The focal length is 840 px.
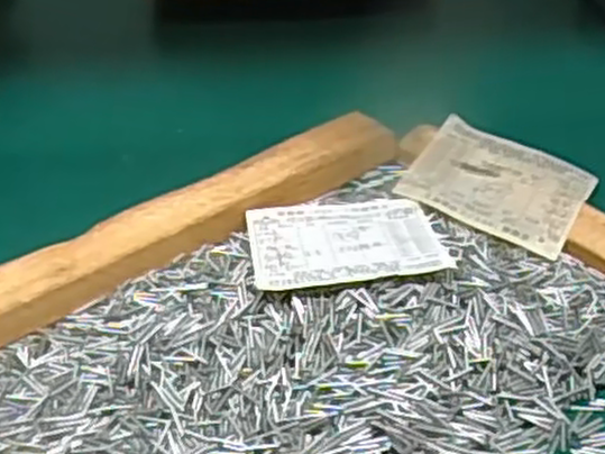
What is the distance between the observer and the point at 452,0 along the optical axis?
80.4cm

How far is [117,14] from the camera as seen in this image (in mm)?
782

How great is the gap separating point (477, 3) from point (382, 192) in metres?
0.323

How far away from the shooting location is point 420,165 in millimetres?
558

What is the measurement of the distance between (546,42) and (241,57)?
272 millimetres

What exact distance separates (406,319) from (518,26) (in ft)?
1.325

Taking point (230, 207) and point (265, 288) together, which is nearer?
point (265, 288)

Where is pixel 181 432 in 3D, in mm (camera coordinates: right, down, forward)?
(-60, 102, 418)

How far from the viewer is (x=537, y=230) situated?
517mm

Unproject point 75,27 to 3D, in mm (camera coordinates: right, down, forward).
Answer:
(-210, -185, 781)

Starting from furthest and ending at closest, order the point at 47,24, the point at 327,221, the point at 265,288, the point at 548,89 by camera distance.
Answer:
the point at 47,24, the point at 548,89, the point at 327,221, the point at 265,288

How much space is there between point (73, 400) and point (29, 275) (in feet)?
0.287

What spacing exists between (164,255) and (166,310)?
1.79 inches

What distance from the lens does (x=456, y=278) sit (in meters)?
0.480

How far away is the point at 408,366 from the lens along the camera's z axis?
0.437 meters

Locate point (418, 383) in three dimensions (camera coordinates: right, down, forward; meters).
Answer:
(0.059, 0.080, 0.431)

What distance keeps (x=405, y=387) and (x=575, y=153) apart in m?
0.301

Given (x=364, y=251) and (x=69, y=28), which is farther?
(x=69, y=28)

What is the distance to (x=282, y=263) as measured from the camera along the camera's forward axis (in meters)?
0.477

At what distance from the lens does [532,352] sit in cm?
45.0

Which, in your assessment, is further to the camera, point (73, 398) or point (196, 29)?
point (196, 29)

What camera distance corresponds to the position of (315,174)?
0.547 meters

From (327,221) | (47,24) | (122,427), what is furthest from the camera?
(47,24)
